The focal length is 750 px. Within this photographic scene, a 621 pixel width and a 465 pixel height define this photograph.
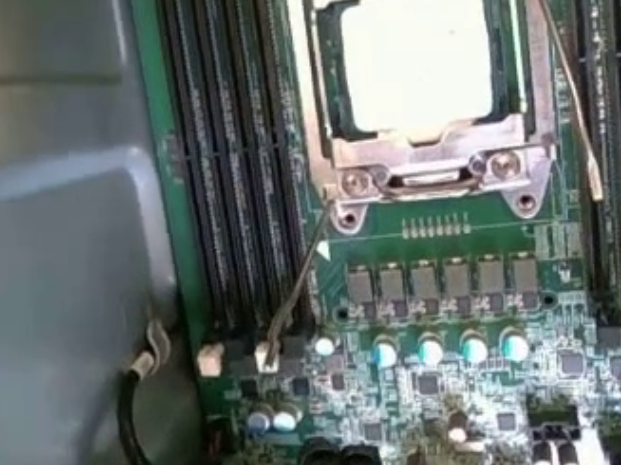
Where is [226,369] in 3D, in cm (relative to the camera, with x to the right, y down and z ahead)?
(-3.0, 4.8, 26.4)

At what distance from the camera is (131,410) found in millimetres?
225

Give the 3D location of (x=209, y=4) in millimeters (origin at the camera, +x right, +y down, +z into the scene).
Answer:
(-33, -74, 243)

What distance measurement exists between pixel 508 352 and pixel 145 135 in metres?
0.139

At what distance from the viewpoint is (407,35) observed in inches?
8.88

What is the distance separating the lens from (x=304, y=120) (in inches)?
9.55

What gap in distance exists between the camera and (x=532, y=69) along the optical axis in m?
0.226

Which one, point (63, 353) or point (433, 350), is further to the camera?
point (433, 350)

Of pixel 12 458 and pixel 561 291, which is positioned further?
pixel 561 291

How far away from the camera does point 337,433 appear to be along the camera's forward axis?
0.266 metres

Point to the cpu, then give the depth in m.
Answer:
[418,61], 0.226 m

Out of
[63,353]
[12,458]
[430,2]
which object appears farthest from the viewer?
[430,2]

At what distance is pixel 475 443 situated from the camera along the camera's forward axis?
25.3 centimetres

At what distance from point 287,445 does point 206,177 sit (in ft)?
0.331

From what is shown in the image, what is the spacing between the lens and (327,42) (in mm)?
236

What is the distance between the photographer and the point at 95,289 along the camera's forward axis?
0.221 metres

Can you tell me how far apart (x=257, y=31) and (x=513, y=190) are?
0.095 metres

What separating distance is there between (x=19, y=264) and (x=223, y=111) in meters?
0.092
